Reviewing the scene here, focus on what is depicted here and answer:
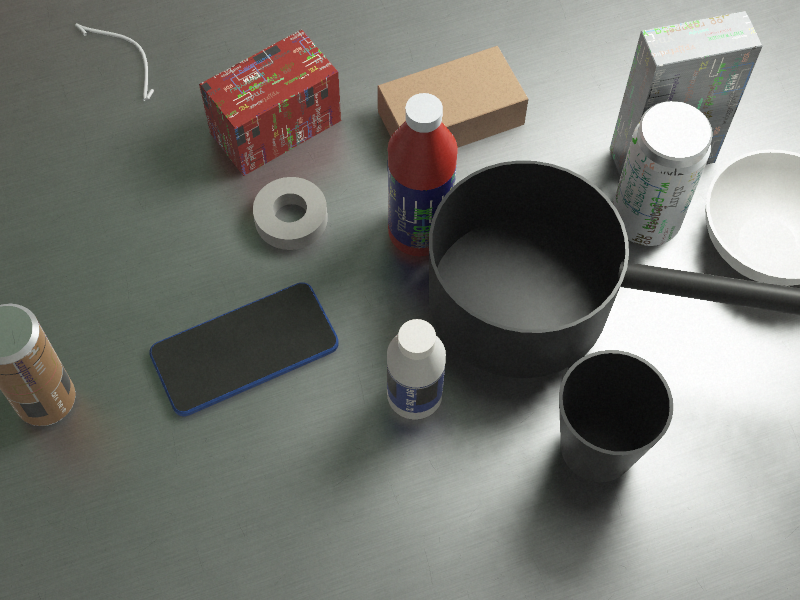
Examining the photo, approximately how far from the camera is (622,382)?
102.6cm

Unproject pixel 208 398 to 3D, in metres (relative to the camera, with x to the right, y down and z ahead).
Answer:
(-0.166, 0.086, 1.074)

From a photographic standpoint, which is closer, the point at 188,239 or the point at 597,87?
the point at 188,239

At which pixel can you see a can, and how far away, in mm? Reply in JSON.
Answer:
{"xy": [32, 369], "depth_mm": 980}

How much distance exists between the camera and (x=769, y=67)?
125.8 centimetres

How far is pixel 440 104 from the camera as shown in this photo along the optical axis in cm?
100.2

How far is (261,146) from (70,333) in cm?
24.8

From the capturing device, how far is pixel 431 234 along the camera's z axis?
3.453 feet

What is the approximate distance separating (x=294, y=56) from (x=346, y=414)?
1.128 ft

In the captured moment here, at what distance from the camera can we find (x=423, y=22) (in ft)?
4.212

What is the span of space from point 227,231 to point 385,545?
1.109ft

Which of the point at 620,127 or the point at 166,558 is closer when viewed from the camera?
the point at 166,558

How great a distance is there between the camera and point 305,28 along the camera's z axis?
1.279 metres

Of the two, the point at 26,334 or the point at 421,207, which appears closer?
the point at 26,334

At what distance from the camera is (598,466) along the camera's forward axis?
0.998 m

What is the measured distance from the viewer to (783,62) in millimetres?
1262

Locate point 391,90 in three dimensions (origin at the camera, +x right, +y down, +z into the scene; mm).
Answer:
(-8, -202, 1189)

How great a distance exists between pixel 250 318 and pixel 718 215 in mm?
444
